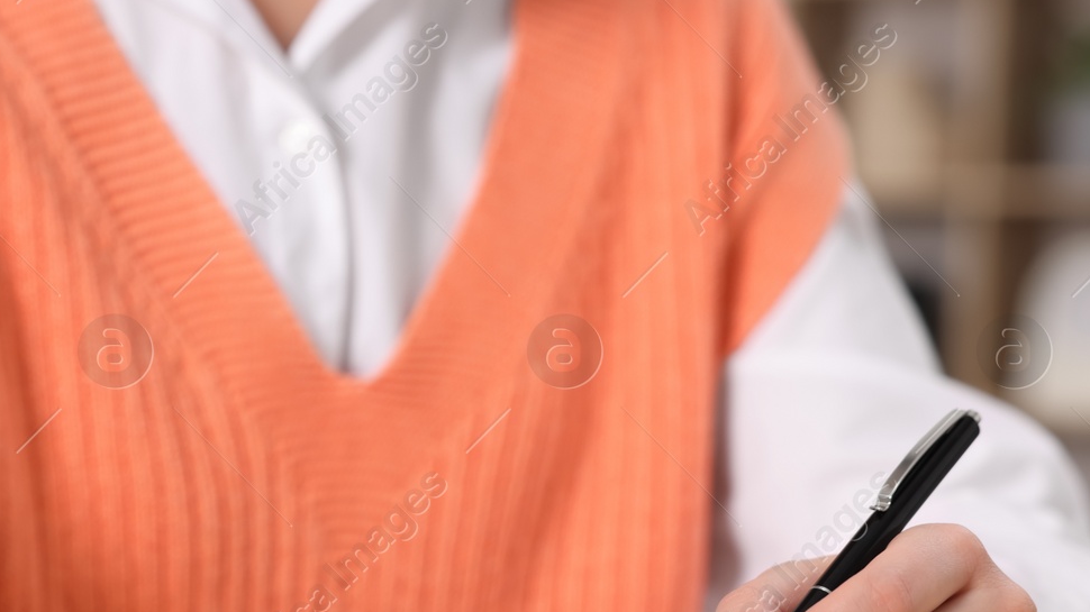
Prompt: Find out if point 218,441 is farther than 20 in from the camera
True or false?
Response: True.

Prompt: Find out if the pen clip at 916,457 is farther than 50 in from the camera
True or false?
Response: False.

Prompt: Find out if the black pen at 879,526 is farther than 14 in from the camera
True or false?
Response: True.

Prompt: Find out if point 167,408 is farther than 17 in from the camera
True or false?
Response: True.

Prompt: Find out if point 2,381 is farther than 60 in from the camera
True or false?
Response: False.

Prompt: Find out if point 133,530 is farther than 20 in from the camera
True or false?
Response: True.

